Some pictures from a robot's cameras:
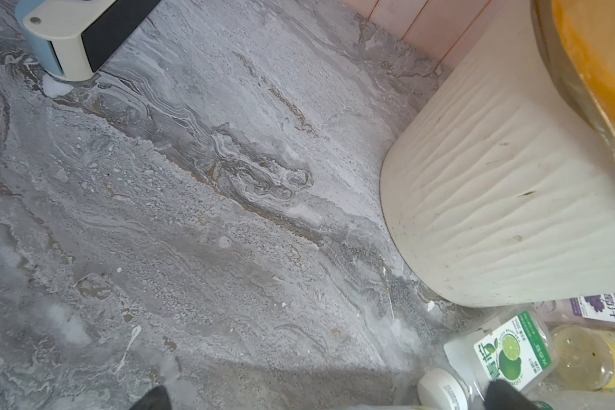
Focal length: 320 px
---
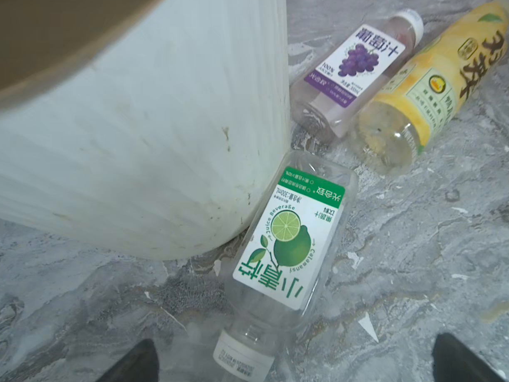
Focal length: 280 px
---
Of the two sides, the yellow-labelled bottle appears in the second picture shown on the right.
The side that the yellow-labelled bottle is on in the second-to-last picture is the right.
